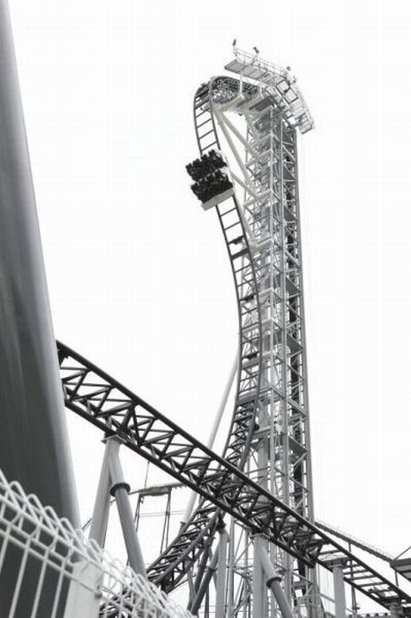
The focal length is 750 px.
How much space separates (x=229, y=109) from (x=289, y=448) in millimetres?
12352

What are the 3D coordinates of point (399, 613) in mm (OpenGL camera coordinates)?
(4814, -7556, -18625)

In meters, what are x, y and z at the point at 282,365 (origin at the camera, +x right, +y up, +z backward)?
(2.32, -1.69, -22.55)

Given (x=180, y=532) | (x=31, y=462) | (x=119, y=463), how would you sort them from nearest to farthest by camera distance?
(x=31, y=462) → (x=119, y=463) → (x=180, y=532)

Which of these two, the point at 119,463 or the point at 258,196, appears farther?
the point at 258,196

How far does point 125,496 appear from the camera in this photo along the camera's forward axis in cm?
1209

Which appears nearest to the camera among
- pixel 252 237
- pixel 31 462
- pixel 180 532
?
pixel 31 462

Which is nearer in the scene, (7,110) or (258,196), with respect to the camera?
(7,110)

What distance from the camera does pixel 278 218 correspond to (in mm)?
25625

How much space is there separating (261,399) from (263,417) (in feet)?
1.81

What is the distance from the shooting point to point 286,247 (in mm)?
25297

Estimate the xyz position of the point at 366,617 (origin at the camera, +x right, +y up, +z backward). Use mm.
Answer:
(5386, -10315, -25062)

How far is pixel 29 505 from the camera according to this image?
2.94 m

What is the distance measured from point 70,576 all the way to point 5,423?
2292mm

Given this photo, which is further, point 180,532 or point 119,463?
point 180,532

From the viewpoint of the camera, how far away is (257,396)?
64.7 ft

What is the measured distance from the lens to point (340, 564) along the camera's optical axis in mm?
17156

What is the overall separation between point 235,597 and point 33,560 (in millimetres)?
16628

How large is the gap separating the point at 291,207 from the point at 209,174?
21.0ft

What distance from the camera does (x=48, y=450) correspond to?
218 inches

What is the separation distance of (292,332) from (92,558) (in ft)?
69.7

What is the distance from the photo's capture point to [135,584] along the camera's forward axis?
3.47 metres

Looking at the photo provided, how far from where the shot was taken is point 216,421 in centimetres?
2181
